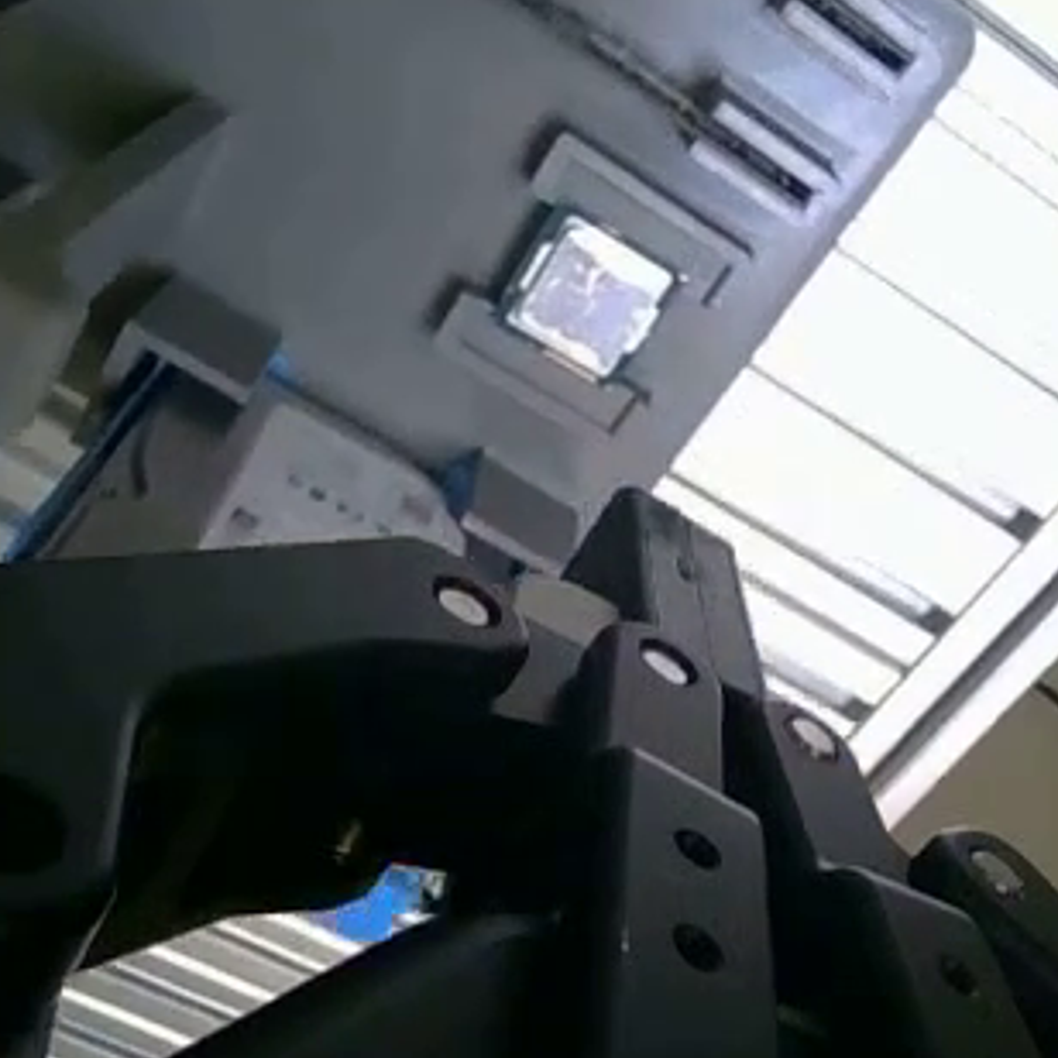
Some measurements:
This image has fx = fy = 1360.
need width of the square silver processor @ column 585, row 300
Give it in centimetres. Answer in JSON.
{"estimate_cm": 3.4}

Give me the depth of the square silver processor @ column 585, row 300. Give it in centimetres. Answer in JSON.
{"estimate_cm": 34.0}

